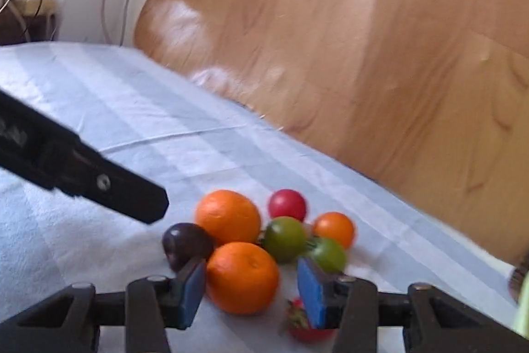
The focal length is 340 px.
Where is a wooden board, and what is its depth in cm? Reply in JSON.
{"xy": [433, 38], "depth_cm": 32.6}
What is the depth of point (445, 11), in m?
0.307
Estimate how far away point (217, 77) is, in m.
0.522
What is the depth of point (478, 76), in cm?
30.2
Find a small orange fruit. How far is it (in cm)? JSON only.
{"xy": [241, 272], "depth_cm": 15.4}
